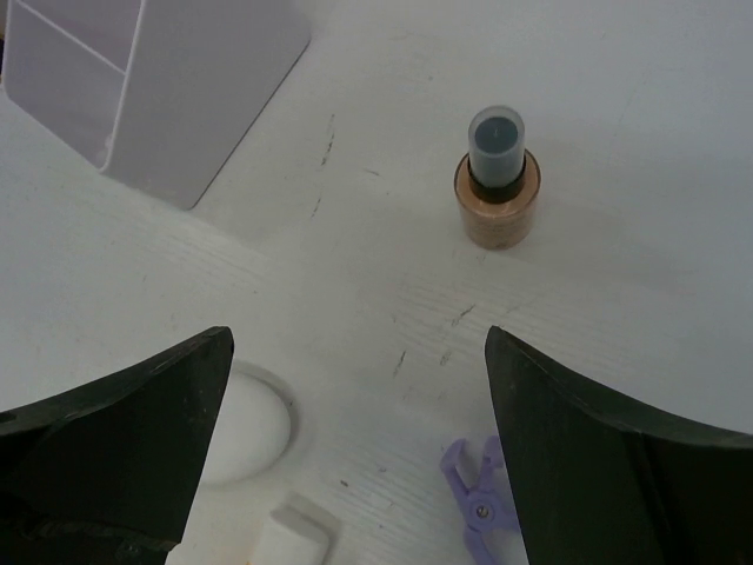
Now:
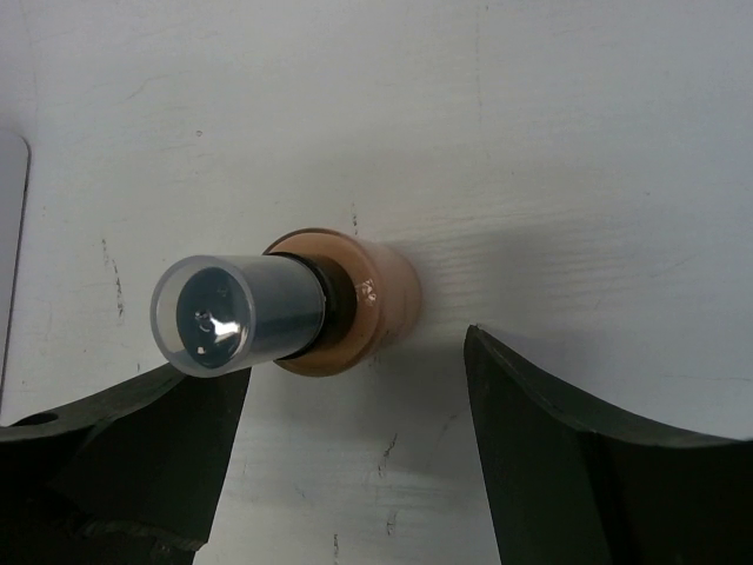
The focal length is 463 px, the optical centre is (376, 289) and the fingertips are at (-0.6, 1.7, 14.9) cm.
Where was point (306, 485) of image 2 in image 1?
[399, 314]
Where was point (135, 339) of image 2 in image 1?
[327, 182]
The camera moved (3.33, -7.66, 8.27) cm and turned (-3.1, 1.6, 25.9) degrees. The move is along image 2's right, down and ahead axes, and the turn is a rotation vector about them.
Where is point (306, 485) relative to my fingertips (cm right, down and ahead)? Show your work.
Match in image 1: (399, 314)
Lens distortion: small
With the camera's turn undone = (399, 314) rotated by (3.1, -1.6, -25.9) degrees = (389, 280)
Shift in y = 280 - 485 = -205 px
Pixels from centre = 280 - 289 = -9 px
Depth = (focal length * move down - pixels from centre * move ahead) / shift = (463 * (-7.66) - (-9) * 8.27) / (-205) = (-3546.58 - (-74.43)) / (-205) = -3472.15 / (-205) = 16.9 cm
Right of the camera = (x - centre x) * depth / focal length = (306 - 376) * 16.9 / 463 = -2.6 cm
Down from the camera = (y - centre y) * depth / focal length = (485 - 289) * 16.9 / 463 = 7.2 cm
From the fingertips = (right, down, depth) - fingertips = (-2.6, 7.2, 16.9) - (-0.6, 1.7, 14.9) = (-2.0, 5.5, 2.0) cm
If I closed now, would that point be between the fingertips? no
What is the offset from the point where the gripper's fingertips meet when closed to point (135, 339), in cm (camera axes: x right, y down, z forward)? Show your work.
Match in image 1: (327, 182)
Lens distortion: small
With the camera's turn undone = (327, 182) rotated by (3.1, -1.6, -25.9) degrees = (265, 191)
Shift in y = 191 - 339 = -148 px
Pixels from centre = 191 - 289 = -98 px
Depth = (focal length * move down - pixels from centre * move ahead) / shift = (463 * (-7.66) - (-98) * 8.27) / (-148) = (-3546.58 - (-810.46)) / (-148) = -2736.12 / (-148) = 18.5 cm
Right of the camera = (x - centre x) * depth / focal length = (135 - 376) * 18.5 / 463 = -9.6 cm
Down from the camera = (y - centre y) * depth / focal length = (339 - 289) * 18.5 / 463 = 2.0 cm
From the fingertips = (right, down, depth) - fingertips = (-9.6, 2.0, 18.5) - (-0.6, 1.7, 14.9) = (-9.0, 0.3, 3.6) cm
If I closed now, would that point be between the fingertips? no
